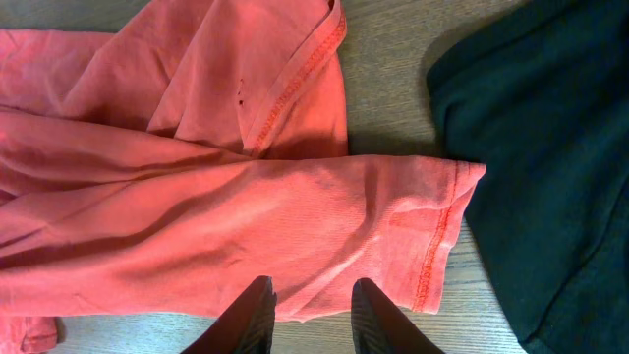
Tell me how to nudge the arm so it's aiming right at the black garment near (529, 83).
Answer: Move 4.3 in to the right and 1.9 in up.
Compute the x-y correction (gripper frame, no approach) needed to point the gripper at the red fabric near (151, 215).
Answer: The alignment correction needed for the red fabric near (151, 215) in the gripper's own frame is 4.7 in to the left and 2.1 in down.
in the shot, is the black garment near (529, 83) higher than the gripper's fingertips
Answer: Yes.
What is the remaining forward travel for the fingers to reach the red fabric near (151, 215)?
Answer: That'd be 5.1 in.
